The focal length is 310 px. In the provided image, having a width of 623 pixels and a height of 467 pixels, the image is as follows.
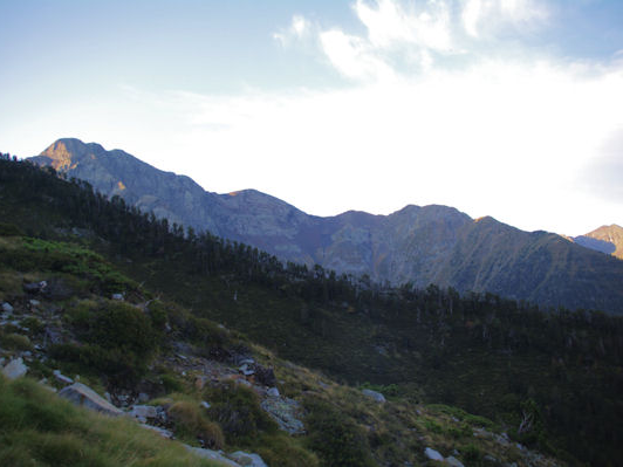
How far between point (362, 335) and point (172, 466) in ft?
208

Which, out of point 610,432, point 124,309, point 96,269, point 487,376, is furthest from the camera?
point 487,376

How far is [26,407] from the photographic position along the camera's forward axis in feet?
15.7

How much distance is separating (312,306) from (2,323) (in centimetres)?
6433

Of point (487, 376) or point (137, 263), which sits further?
point (137, 263)

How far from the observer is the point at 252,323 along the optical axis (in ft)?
179

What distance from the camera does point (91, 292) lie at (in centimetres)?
1289

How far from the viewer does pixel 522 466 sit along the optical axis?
56.9 feet

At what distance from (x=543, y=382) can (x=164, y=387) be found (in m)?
62.6

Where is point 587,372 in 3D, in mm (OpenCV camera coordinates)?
(46646, 23726, 55292)

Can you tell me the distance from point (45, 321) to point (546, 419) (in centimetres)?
5577

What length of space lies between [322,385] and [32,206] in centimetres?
8287

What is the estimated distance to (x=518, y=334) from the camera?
6670cm

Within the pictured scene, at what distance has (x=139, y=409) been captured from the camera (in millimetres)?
7919

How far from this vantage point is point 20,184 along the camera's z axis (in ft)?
243

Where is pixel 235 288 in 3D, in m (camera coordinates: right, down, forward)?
(-16.78, 12.21, 68.69)

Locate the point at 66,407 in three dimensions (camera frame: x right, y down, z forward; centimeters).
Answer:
(-430, 306, 533)

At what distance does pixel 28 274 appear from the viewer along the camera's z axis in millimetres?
11806

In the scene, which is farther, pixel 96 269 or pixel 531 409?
pixel 531 409

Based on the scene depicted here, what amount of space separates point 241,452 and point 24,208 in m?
84.4

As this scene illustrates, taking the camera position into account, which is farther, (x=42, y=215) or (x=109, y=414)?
(x=42, y=215)

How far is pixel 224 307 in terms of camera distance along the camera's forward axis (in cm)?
5847

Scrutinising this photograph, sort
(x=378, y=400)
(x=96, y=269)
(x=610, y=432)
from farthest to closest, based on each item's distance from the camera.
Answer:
(x=610, y=432) → (x=378, y=400) → (x=96, y=269)
